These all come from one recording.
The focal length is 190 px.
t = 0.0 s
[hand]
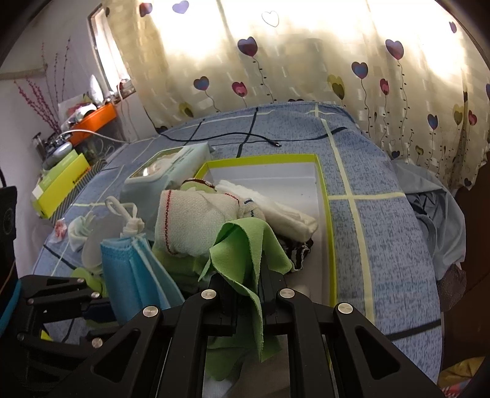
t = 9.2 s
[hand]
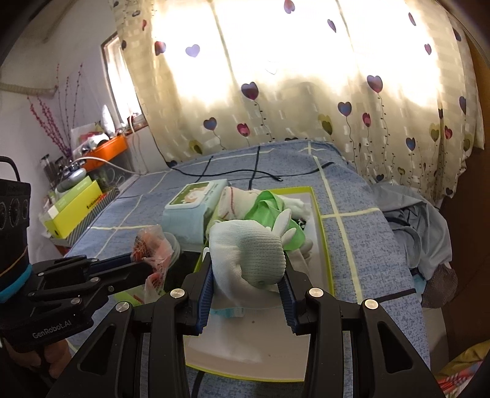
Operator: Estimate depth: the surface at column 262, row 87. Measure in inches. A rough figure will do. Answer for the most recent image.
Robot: 20 inches
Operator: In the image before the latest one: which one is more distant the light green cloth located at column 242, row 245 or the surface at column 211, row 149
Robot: The surface at column 211, row 149
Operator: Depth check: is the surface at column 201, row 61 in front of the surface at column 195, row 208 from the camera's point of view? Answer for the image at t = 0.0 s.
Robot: No
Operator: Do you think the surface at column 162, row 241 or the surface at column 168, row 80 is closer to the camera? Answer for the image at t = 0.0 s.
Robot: The surface at column 162, row 241
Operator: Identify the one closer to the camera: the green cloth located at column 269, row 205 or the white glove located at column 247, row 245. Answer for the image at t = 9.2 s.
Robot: The white glove
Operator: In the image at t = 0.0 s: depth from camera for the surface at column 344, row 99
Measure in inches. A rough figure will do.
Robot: 16 inches
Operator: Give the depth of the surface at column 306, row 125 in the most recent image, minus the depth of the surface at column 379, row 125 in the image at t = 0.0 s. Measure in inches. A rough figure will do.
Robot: 6 inches
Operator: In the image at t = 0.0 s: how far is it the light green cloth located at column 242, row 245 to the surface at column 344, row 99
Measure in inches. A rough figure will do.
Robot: 21 inches
